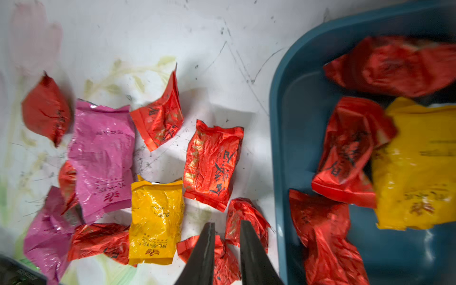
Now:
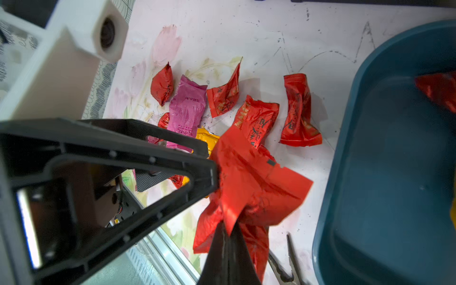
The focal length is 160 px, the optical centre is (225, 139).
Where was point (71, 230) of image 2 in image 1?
moved
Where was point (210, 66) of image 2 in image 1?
[126, 73]
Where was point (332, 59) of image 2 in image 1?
hidden
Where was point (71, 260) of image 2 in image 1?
moved
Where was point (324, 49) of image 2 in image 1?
[283, 44]
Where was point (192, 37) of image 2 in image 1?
[80, 24]
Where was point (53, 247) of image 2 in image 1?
moved
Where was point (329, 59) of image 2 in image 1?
hidden
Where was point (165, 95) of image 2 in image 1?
[57, 129]
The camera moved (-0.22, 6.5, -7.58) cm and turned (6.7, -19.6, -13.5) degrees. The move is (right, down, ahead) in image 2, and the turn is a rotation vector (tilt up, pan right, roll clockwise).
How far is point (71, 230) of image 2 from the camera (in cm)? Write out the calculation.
Match in image 1: it moved, so can't triangulate
Depth: about 7.0 cm
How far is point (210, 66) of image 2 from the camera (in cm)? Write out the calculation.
Match in image 1: (126, 73)
Lens distortion: small, but non-square pixels can throw off triangulation
Depth: about 33.5 cm
